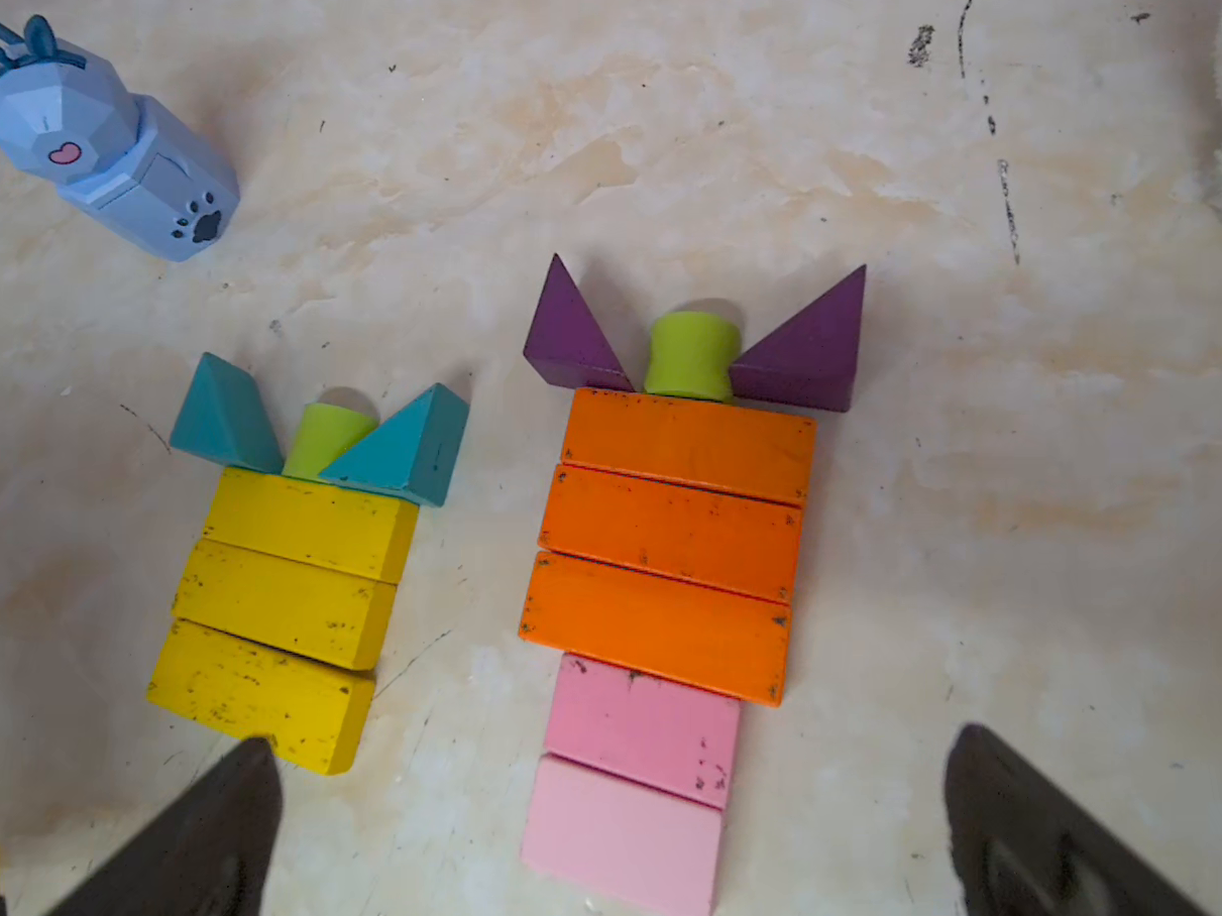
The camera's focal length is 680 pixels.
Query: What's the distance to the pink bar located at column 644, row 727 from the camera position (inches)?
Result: roughly 8.4 inches
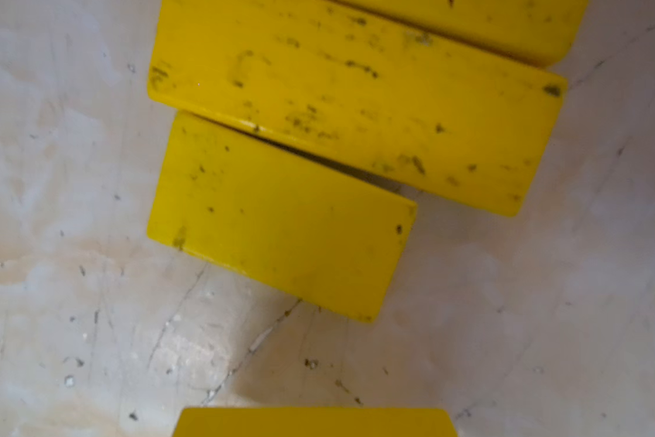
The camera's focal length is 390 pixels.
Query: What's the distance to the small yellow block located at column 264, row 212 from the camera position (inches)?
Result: roughly 3.7 inches
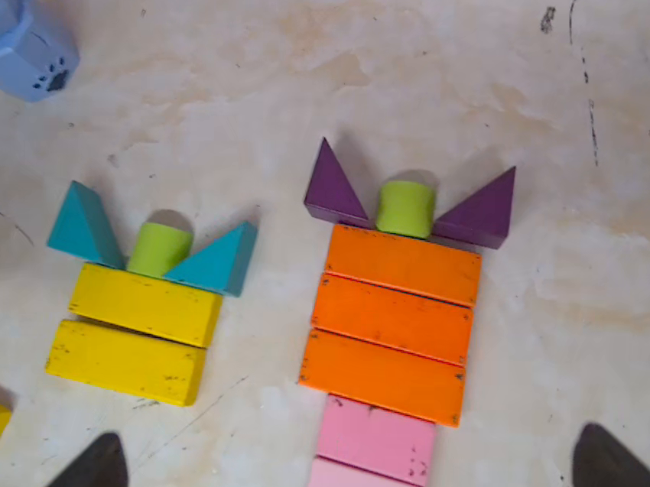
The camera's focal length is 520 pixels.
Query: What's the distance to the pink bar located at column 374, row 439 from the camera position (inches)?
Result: roughly 10.8 inches
